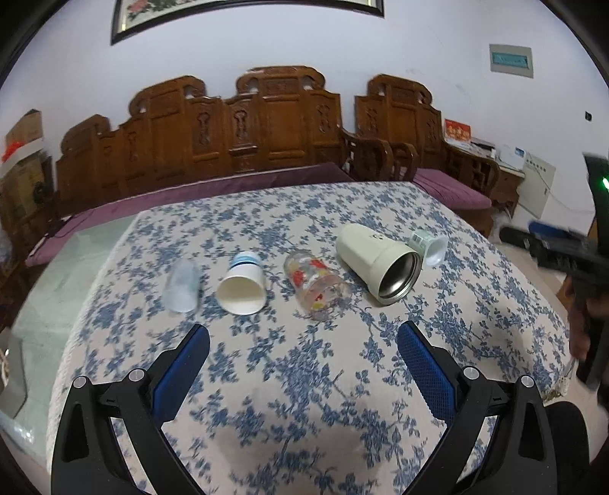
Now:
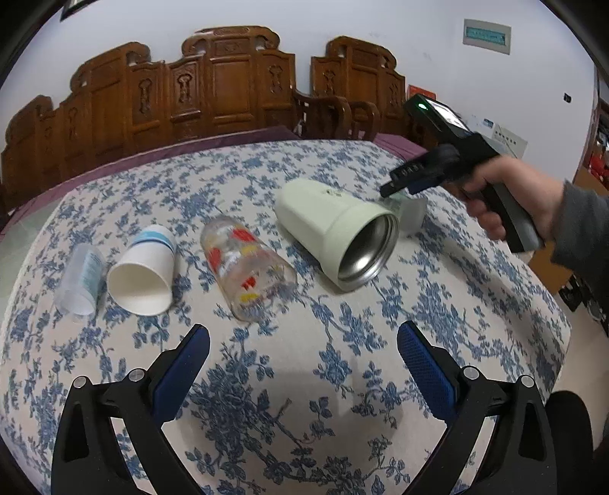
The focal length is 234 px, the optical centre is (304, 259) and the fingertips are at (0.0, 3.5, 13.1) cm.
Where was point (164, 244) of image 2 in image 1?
[258, 266]
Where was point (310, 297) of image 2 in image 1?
[359, 308]
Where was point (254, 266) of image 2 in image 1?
[325, 285]
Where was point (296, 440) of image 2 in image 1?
[345, 396]
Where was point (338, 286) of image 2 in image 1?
[379, 301]
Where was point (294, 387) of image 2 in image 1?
[346, 362]
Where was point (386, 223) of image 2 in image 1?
[413, 259]
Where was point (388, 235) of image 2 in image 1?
[414, 268]
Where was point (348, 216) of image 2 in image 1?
[386, 254]
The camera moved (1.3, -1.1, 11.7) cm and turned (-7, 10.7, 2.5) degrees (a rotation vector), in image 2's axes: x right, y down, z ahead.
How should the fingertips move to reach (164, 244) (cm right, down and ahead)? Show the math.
In image 1: (258, 266)
Lens distortion: too large to triangulate
Depth by eye ~ 21.4 cm
Right of the camera ~ -14.7 cm
Down from the camera ~ -1.5 cm
From the fingertips = (right, down, depth) - fingertips = (-14.7, -1.5, 21.4) - (0.0, 3.5, 13.1) = (-14.7, -5.0, 8.3) cm
Between the fingers? no
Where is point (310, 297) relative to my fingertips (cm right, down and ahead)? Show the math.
In image 1: (359, 308)
Lens distortion: too large to triangulate
Depth by eye ~ 23.7 cm
Right of the camera ~ 0.6 cm
Down from the camera ~ 4.0 cm
From the fingertips = (right, down, depth) - fingertips = (0.6, 4.0, 23.7) - (0.0, 3.5, 13.1) = (0.6, 0.5, 10.6) cm
Between the fingers? no
